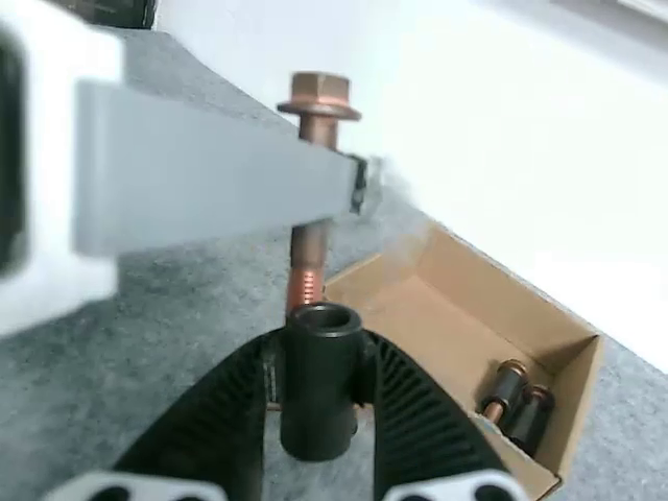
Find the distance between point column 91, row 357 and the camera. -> 23.1cm
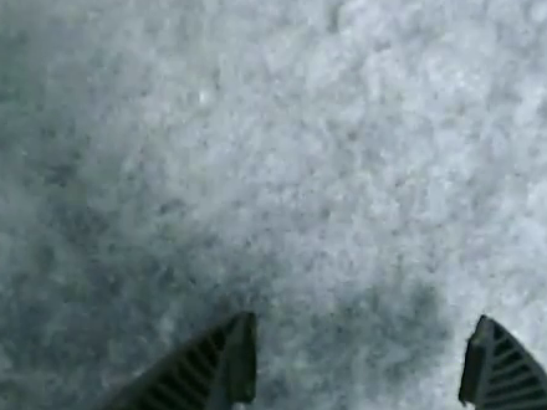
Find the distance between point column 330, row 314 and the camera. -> 14.8cm
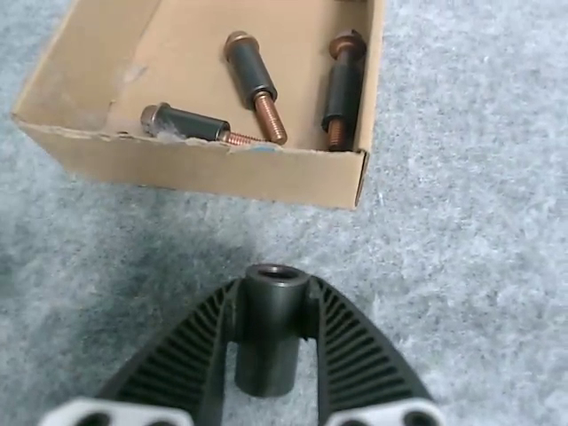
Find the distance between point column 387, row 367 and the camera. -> 8.9cm
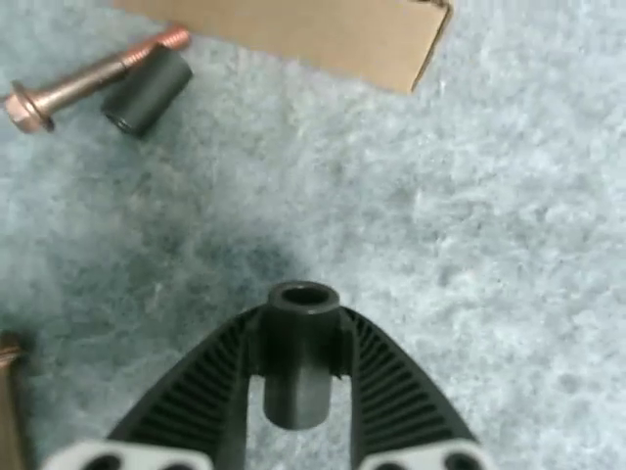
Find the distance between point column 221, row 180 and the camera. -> 17.1cm
